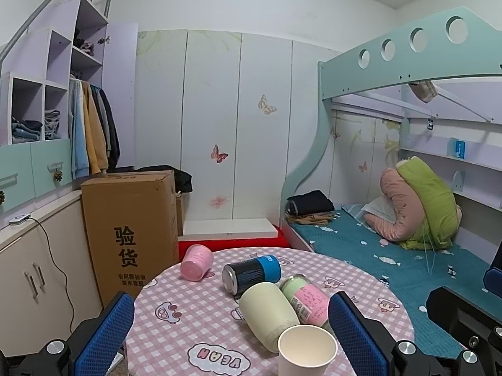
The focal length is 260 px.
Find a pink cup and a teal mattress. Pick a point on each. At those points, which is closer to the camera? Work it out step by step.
Pink cup: at (199, 257), depth: about 57.8 cm
Teal mattress: at (346, 240), depth: about 150.4 cm
Comparison: 57.8 < 150.4
Closer to the camera: pink cup
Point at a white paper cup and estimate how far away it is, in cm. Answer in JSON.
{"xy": [308, 348], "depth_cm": 29.5}
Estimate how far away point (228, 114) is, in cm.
176.4
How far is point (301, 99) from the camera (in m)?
1.779
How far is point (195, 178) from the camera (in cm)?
188.2
